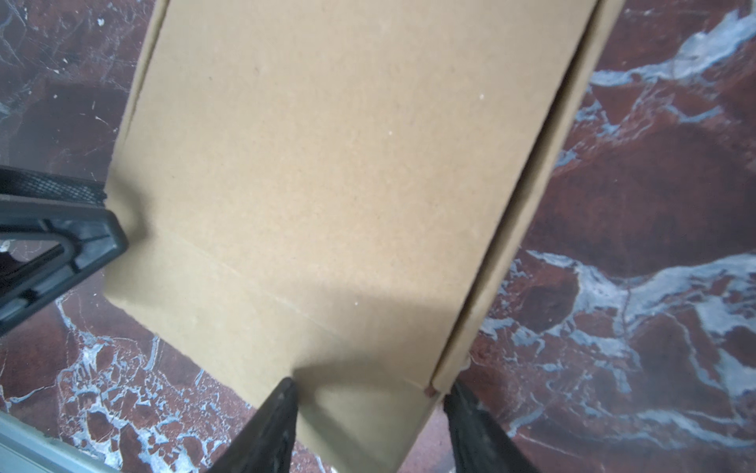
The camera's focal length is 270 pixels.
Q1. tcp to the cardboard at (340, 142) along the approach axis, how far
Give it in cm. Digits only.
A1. 3.0

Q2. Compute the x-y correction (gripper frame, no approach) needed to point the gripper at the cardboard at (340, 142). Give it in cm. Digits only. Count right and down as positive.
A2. (-0.8, -7.5)

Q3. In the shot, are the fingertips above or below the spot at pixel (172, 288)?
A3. Below.

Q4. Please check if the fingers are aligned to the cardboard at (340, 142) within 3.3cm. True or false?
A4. False.

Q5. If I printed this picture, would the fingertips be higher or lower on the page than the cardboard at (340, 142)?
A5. Lower.

